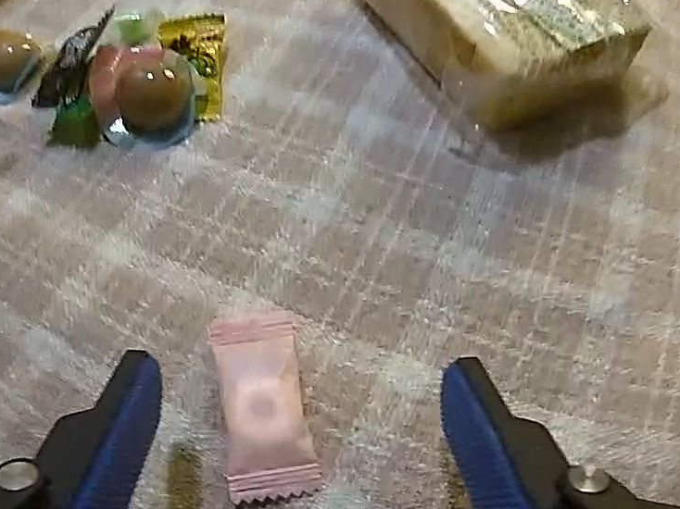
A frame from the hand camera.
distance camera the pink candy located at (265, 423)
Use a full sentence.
The z-distance from the camera to the pink candy located at (265, 423) is 135 mm.
